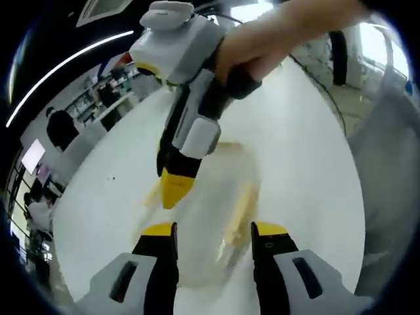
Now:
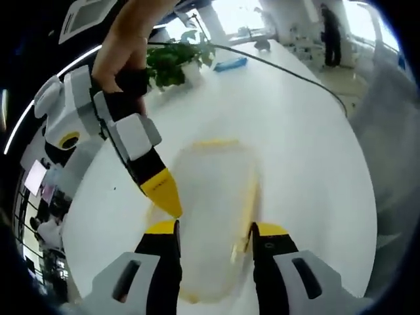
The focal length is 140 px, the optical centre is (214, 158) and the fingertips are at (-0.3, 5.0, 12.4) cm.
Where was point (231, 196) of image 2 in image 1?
[228, 194]
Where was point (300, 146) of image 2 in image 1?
[299, 155]
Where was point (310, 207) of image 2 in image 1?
[303, 212]
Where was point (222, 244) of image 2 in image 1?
[213, 236]
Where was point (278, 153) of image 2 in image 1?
[278, 160]
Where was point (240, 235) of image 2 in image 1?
[232, 230]
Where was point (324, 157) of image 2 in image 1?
[320, 167]
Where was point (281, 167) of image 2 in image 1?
[280, 172]
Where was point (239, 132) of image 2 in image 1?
[243, 136]
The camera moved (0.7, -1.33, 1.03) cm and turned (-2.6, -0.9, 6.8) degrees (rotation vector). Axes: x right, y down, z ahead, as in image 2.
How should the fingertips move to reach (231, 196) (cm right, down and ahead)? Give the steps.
Same point in image 1: (228, 194)
Lens distortion: small
With the camera's turn undone = (228, 194) rotated by (2.6, 0.9, -6.8) degrees = (234, 185)
Disparity in y = 185 - 196 = -11 px
Pixels from centre = 185 - 158 = 27 px
Depth = (focal length · move down - pixels from centre · move ahead) / disparity = (140 · (-1.33) - 27 · 1.03) / (-11) = (-186.2 - 27.81) / (-11) = -214.01 / (-11) = 19.5 cm
Right of the camera ≈ 2.5 cm
Down from the camera ≈ 5.4 cm
From the fingertips = (right, down, depth) - fingertips = (2.5, 5.4, 19.5) - (-0.3, 5.0, 12.4) = (2.8, 0.4, 7.1) cm
Is that point where the fingertips would close? no
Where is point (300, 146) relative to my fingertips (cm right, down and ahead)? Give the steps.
Same point in image 1: (299, 155)
Lens distortion: too large to triangulate
Depth ≈ 20.0 cm
Right of the camera ≈ 14.3 cm
Down from the camera ≈ -2.1 cm
From the fingertips = (right, down, depth) - fingertips = (14.3, -2.1, 20.0) - (-0.3, 5.0, 12.4) = (14.6, -7.1, 7.6) cm
Is that point where the fingertips would close? no
